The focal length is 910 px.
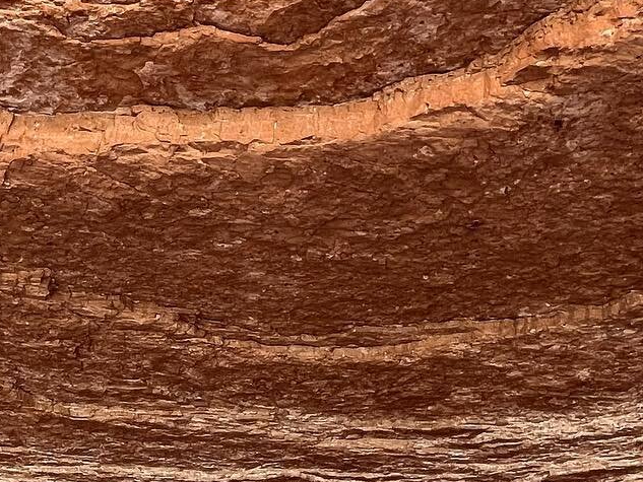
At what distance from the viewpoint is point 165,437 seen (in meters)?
10.3

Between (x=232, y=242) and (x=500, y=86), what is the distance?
108 inches

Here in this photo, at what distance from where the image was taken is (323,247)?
28.7 feet

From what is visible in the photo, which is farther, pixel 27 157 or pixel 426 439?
pixel 426 439

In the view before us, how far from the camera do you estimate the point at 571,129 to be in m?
7.73

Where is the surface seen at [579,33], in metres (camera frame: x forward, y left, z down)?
(7.33, -1.89, -1.51)

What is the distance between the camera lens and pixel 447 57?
7.80 m

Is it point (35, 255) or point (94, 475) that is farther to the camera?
point (94, 475)

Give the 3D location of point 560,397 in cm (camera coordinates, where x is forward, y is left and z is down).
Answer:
(1003, -255, 171)

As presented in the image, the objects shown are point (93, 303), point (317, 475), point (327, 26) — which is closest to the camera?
point (327, 26)

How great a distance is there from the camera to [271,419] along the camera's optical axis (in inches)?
405

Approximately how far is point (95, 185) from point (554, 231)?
4.14 m

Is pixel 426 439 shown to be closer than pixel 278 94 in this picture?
No

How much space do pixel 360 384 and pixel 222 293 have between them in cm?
194

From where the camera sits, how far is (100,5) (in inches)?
293

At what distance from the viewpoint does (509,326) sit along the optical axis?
31.4 ft

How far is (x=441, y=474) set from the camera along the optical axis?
1084 cm

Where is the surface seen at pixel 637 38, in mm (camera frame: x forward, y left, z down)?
(7166, -2256, -1432)

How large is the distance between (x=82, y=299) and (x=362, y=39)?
3.73 metres

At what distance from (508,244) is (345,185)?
5.60 feet

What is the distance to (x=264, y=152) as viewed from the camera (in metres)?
7.89

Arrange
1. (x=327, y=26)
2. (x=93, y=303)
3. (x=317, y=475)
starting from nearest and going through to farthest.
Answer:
1. (x=327, y=26)
2. (x=93, y=303)
3. (x=317, y=475)

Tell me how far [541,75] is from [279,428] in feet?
16.3
